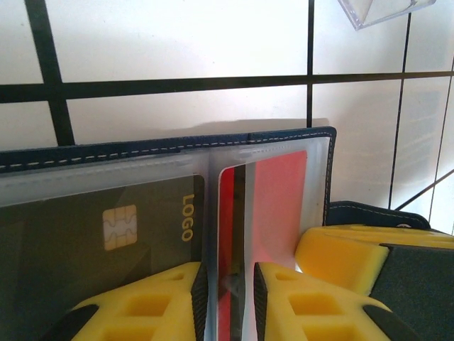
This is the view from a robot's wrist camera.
Splitting the image with a vertical line between the dark olive credit card seen at x=85, y=234 and the red credit card seen at x=280, y=206, is the dark olive credit card seen at x=85, y=234 in the left or right part? Format: JSON -> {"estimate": "left"}
If every pixel's y is replaced by the image height minus y, which side of the red credit card seen at x=280, y=206 does the dark olive credit card seen at x=85, y=234 land on, right or left? Format: JSON -> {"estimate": "left"}
